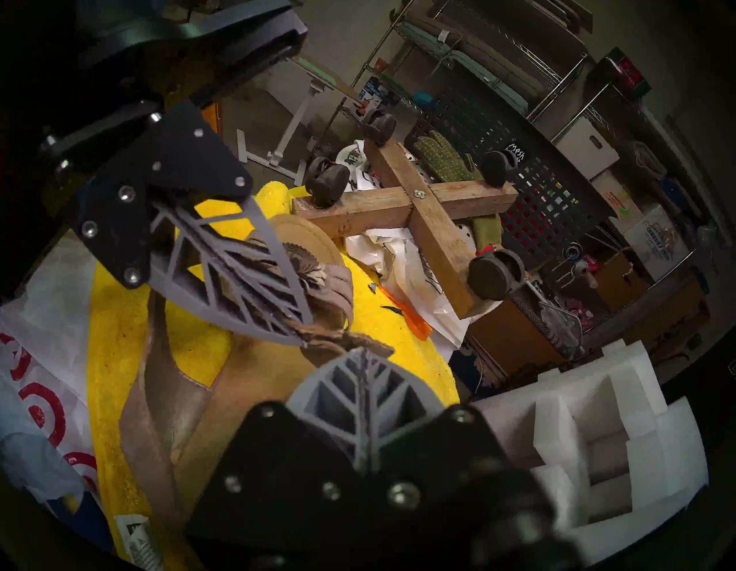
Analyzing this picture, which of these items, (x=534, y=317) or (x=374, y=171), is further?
(x=534, y=317)

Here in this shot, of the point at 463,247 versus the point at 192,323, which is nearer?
the point at 192,323

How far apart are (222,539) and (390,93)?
256.4 centimetres

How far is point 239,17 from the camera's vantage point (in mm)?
72

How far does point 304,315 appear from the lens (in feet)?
0.36

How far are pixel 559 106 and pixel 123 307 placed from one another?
2602mm

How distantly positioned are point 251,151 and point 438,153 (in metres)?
2.01

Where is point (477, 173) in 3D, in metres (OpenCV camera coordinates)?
(0.195, -0.180, 0.467)

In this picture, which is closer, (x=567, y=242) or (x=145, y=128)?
(x=145, y=128)

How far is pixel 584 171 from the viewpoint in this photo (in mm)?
1538

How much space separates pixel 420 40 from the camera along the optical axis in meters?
1.85

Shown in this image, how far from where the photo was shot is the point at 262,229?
9.4cm

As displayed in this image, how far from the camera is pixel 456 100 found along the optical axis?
0.61 metres

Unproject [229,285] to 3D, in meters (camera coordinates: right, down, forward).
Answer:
(-0.049, 0.003, 0.098)

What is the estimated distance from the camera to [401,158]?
40.7cm

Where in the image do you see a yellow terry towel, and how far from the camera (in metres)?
[119,319], 0.154 metres

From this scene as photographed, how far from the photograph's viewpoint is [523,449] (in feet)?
2.92

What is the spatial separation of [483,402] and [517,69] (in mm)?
1993
